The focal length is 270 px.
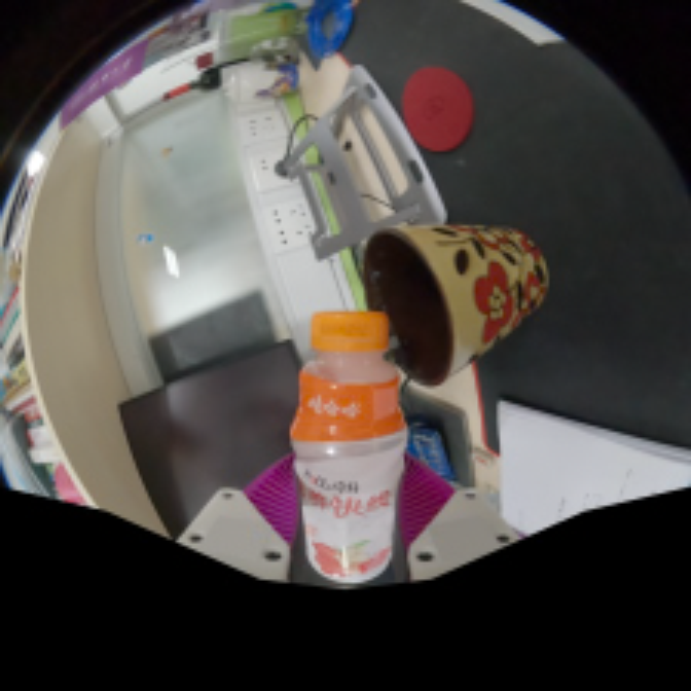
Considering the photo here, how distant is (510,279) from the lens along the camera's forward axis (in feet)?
0.382

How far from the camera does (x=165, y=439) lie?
1.025 ft

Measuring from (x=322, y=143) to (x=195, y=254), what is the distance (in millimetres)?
273

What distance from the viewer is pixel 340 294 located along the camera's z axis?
44.1 cm

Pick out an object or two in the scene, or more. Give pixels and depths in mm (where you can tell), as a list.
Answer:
- white table (587,464)
- white bar (340,140)
- small white bottle (340,433): 97 mm
- brown patterned cup (470,291): 105 mm

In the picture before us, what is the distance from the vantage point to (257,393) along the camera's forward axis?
35.8cm

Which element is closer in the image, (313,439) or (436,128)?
(313,439)

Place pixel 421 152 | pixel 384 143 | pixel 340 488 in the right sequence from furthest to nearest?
pixel 384 143 → pixel 421 152 → pixel 340 488

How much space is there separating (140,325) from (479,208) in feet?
1.658

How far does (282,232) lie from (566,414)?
441 millimetres

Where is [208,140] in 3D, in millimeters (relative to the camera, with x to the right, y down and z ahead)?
(-274, -400, 354)

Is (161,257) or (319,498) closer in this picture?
(319,498)

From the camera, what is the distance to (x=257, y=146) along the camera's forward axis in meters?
0.363

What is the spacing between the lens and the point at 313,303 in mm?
429

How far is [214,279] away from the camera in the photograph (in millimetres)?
401

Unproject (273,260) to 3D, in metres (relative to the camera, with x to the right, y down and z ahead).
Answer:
(-0.119, -0.133, 0.405)

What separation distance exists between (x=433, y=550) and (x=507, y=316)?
11.4 centimetres

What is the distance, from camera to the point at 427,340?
17.4 centimetres
